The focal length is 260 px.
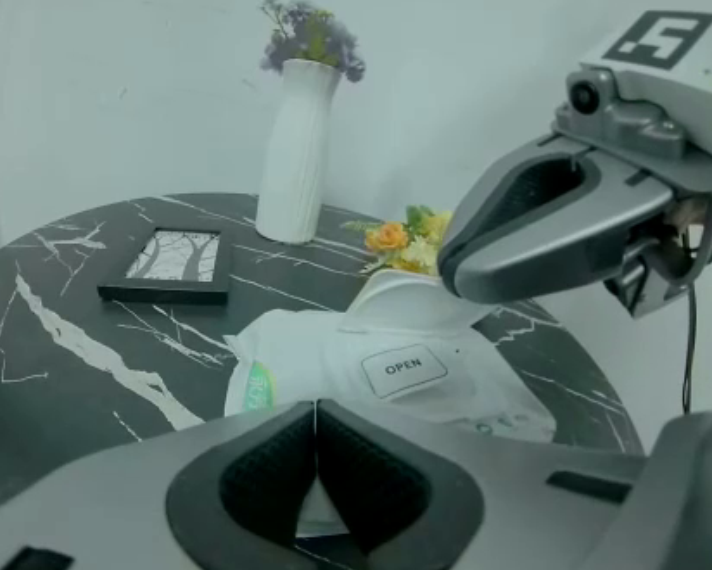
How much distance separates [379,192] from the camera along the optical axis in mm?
746

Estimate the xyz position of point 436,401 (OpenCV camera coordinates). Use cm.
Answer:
(4.4, 6.2, 13.2)

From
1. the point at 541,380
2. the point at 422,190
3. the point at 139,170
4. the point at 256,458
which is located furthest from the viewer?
the point at 422,190

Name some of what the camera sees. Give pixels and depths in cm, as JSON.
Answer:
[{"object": "wet wipes pack", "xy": [353, 363], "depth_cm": 13.6}]

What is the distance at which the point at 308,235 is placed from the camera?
373mm

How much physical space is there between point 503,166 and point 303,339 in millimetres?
147

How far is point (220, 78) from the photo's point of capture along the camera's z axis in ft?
1.26

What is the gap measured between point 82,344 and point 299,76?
1.168 ft

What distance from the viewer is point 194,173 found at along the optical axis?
450 millimetres

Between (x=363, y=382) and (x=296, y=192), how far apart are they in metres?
0.28

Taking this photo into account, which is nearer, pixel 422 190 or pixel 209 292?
pixel 209 292

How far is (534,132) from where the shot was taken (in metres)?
0.42

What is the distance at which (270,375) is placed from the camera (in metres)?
0.11

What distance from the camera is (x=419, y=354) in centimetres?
14.5

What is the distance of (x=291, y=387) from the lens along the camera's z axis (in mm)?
121

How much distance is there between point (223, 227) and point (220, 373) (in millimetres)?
271

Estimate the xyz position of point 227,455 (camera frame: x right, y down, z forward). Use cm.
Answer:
(-3.5, 5.0, 6.1)

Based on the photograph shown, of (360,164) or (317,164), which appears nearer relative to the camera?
(317,164)
